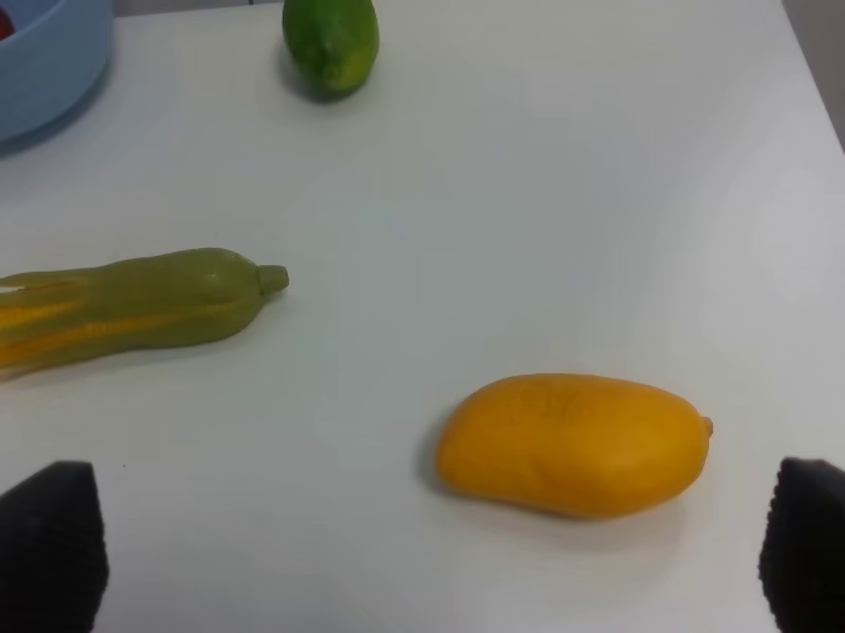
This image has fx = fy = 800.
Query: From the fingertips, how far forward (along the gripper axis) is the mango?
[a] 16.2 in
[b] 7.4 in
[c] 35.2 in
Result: b
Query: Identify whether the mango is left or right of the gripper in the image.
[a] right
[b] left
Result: a
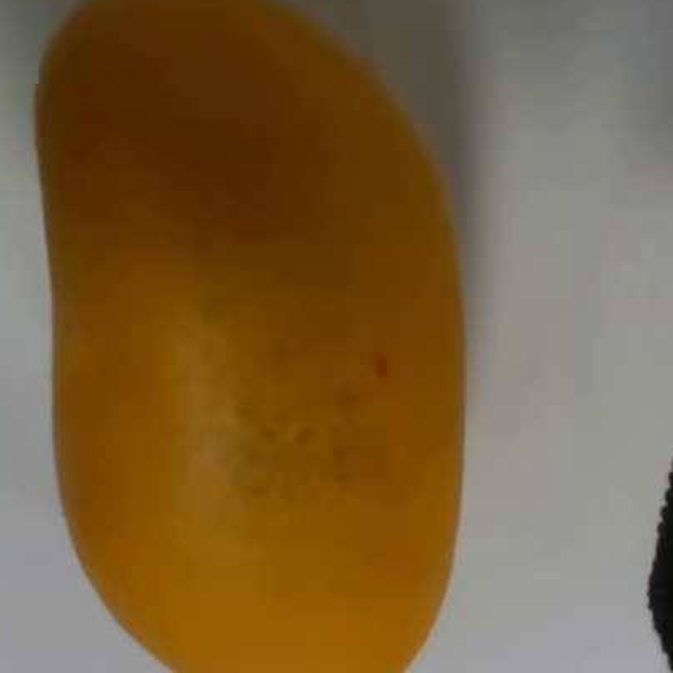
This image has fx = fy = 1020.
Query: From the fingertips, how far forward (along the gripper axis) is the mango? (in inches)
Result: 0.3 in.
